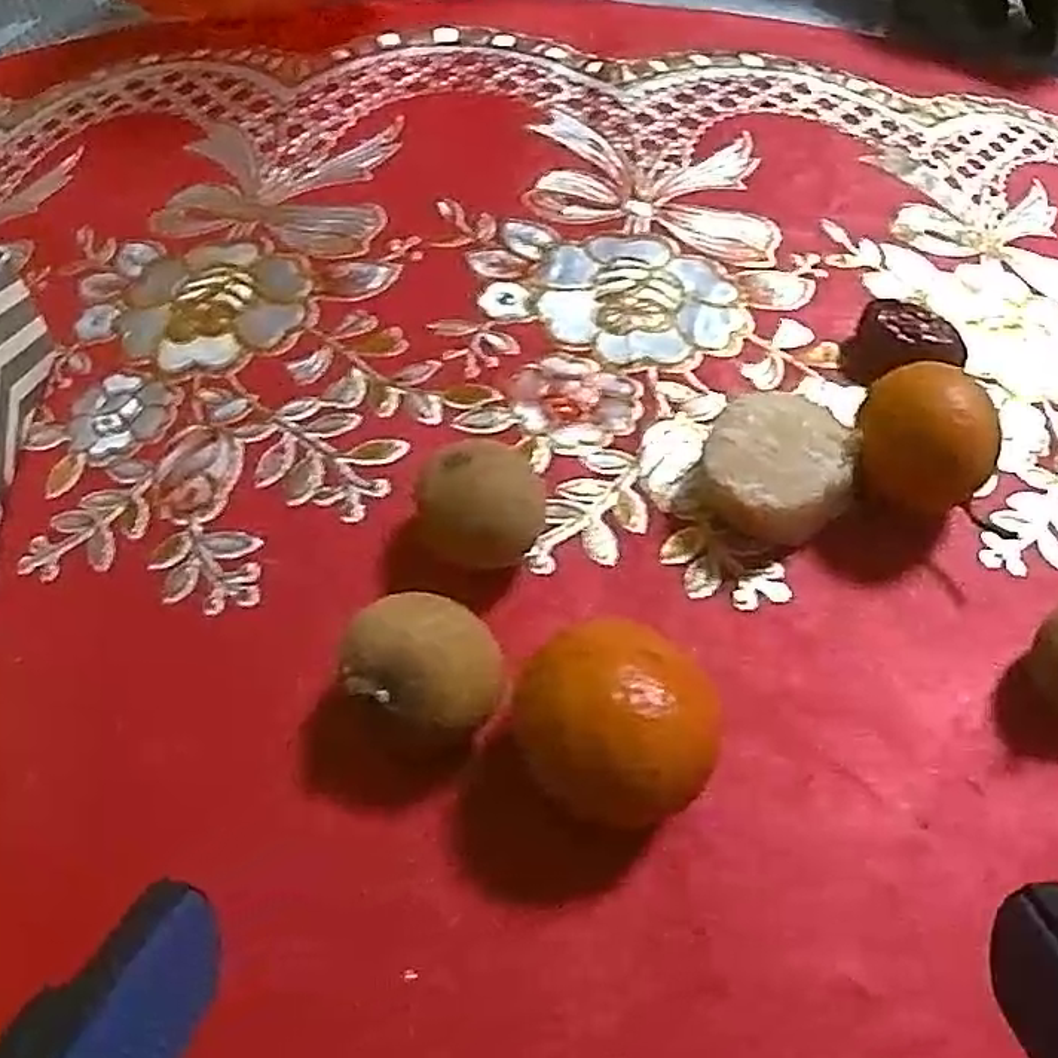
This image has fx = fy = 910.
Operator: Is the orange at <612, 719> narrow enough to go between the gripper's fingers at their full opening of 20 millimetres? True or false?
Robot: False
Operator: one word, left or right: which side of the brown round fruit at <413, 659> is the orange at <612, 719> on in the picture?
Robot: Right
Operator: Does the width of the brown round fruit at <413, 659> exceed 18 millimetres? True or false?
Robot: True
